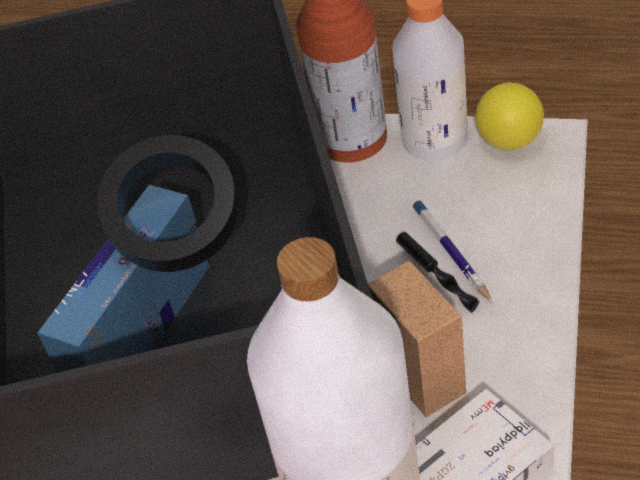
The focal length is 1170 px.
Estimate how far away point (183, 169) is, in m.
1.107
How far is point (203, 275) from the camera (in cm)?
101.4
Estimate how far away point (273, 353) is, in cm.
62.6
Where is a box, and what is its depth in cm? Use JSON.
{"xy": [425, 336], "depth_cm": 82.2}
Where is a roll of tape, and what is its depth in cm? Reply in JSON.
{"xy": [143, 164], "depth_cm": 92.4}
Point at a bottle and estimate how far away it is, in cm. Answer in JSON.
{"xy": [331, 376], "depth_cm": 61.7}
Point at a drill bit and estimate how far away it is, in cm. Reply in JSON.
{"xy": [432, 267], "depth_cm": 97.7}
